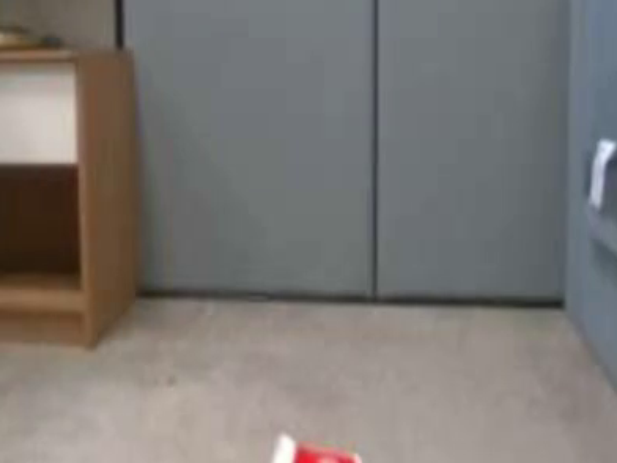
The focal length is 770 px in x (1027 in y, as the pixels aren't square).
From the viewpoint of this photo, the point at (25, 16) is 5.5 feet away.
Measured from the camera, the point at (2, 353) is 4.7 feet away.
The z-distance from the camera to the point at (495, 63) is 5.3 feet.
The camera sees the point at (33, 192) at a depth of 5.2 feet.
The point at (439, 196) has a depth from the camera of 5.5 feet.
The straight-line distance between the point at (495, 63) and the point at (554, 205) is 0.8 feet.
